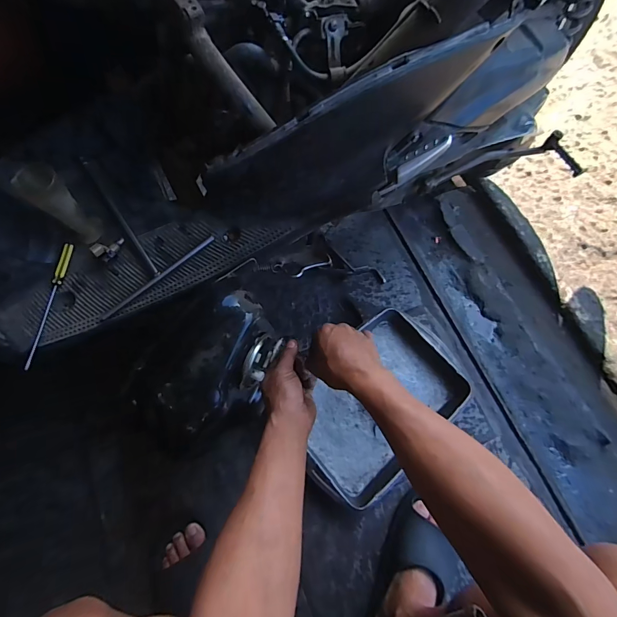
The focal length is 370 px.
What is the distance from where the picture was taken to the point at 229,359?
1.613 ft

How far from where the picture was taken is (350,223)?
91.0 centimetres

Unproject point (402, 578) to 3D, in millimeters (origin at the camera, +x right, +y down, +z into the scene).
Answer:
(146, 429, 612)

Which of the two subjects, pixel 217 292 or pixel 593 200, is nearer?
pixel 217 292

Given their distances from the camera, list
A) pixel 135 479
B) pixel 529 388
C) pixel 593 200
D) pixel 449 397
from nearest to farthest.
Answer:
pixel 135 479, pixel 449 397, pixel 529 388, pixel 593 200

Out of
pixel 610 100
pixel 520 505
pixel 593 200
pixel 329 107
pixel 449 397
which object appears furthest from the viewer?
pixel 610 100

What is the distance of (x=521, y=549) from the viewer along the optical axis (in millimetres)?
299

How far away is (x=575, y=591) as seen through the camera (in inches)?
10.76

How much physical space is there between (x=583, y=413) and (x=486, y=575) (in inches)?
26.95

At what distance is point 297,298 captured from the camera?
823 millimetres

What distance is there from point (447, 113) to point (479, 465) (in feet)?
1.39

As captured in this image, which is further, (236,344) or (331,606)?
(331,606)

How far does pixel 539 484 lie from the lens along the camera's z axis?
0.76m

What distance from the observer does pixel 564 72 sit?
3.994ft

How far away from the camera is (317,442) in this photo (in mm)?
725

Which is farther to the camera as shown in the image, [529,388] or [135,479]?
[529,388]

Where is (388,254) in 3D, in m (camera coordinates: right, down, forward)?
(0.186, -0.130, 0.887)

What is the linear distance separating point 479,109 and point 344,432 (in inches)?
22.96

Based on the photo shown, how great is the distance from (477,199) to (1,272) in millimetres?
1061

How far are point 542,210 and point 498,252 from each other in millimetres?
185

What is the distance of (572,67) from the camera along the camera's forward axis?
1.23 m

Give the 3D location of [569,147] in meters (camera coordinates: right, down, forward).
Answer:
(0.768, -0.481, 1.135)

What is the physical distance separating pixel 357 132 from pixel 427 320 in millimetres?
521
